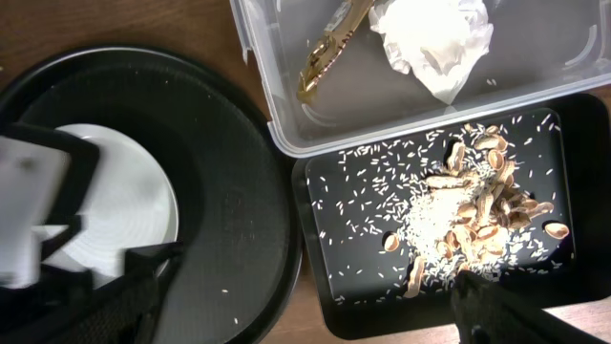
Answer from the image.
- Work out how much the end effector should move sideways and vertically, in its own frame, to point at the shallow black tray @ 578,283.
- Right 27.0 cm / down 15.5 cm
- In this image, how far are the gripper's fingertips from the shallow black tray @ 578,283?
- Approximately 35.0 cm
